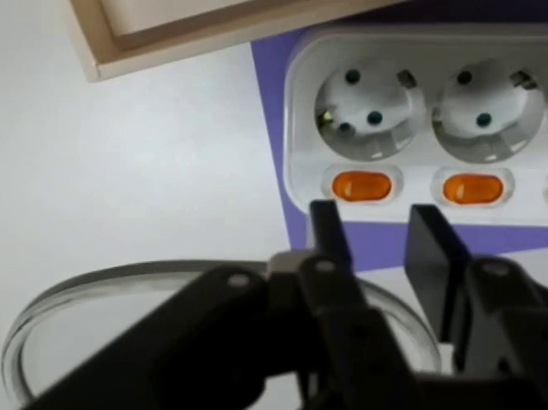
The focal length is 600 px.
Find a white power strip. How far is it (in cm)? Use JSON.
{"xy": [305, 143], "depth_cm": 22.7}
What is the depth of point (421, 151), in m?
0.22
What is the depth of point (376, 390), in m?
0.08
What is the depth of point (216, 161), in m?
0.27
